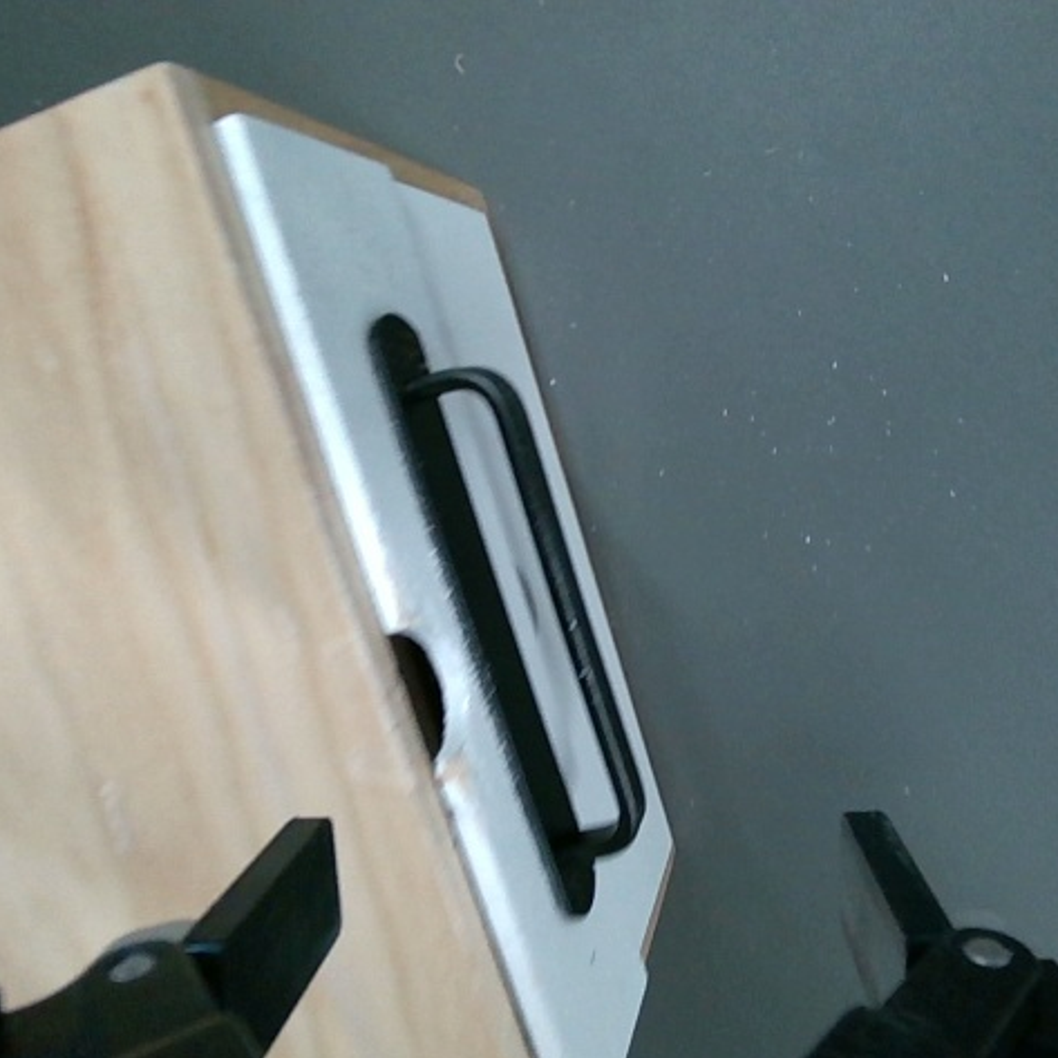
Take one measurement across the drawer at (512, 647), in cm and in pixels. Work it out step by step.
True span ≈ 32.3 cm
Edge pixels: (339, 148), (639, 1013)
Apparent span = √((639 - 339)² + (1013 - 148)²) = 916 px
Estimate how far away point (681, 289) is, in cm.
39.9
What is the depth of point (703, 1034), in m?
0.493
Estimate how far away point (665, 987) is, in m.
0.490
